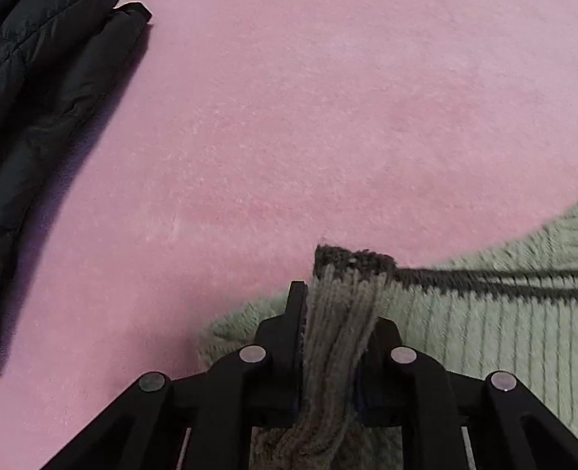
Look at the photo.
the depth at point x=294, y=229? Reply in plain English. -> Its depth is about 5.6 inches.
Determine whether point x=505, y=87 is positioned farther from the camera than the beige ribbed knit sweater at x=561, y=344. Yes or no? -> yes
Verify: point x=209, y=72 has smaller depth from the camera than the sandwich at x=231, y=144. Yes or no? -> I can't see the sandwich here.
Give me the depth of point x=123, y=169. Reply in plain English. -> Close to 6.5 inches.
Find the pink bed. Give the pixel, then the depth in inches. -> x=322, y=62, 6.7 inches
